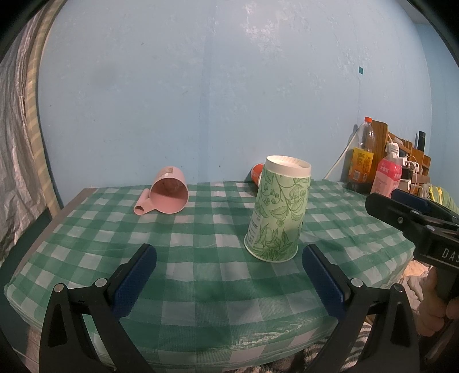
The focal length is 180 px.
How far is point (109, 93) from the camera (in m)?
0.319
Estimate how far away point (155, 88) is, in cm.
34.8
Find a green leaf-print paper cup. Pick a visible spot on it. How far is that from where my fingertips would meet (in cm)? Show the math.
Where the fingertips would meet: pixel (228, 239), depth ~ 13.1 cm
Green leaf-print paper cup: pixel (274, 227), depth ~ 21.0 cm
Ahead = object depth - fingertip depth = 21.0 - 13.1 = 7.9 cm
Right of the fingertips ~ 5.8 cm
Down from the fingertips ~ 0.7 cm
Total distance = sqrt(ahead**2 + right**2 + down**2) = sqrt(7.9**2 + 5.8**2 + 0.7**2) = 9.8 cm
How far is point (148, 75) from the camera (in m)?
0.328
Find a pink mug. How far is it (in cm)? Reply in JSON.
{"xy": [168, 193], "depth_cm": 37.7}
